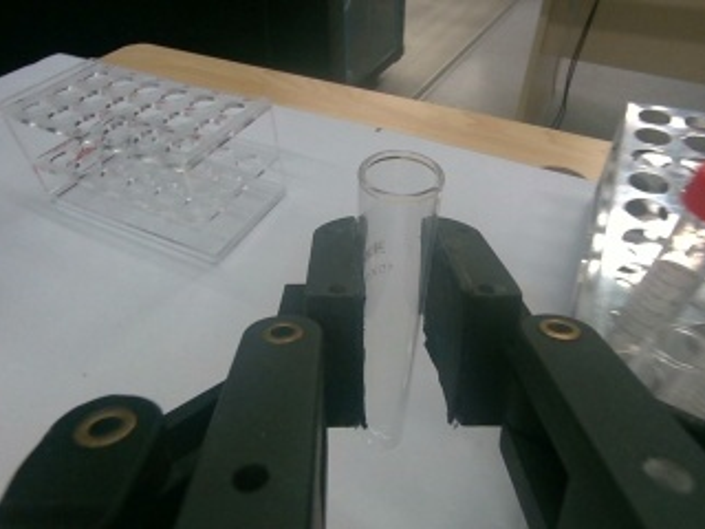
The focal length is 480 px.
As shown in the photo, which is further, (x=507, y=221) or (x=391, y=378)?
(x=507, y=221)

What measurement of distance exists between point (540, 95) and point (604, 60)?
0.215 meters

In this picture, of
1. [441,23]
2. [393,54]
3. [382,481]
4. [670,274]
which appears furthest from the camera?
[441,23]

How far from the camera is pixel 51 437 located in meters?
0.056

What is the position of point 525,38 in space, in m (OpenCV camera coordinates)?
(0.853, -1.114, 2.338)

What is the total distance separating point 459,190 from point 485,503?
0.214 m

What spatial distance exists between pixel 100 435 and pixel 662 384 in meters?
0.161

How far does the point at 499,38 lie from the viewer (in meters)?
2.343

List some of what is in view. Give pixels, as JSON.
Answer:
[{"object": "uncapped glass tube", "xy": [397, 287]}]

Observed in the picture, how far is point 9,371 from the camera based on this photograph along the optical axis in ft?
0.810

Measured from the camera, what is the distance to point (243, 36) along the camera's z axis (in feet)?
4.530

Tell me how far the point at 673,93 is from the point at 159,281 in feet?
7.380

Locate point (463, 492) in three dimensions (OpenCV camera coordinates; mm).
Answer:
(47, 96, 200)

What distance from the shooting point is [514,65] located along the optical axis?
2118 mm

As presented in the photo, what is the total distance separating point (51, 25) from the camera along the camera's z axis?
1.121 metres

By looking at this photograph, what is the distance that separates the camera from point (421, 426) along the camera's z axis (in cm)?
22.1

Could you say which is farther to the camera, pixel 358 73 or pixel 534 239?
pixel 358 73

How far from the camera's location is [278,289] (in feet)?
0.927
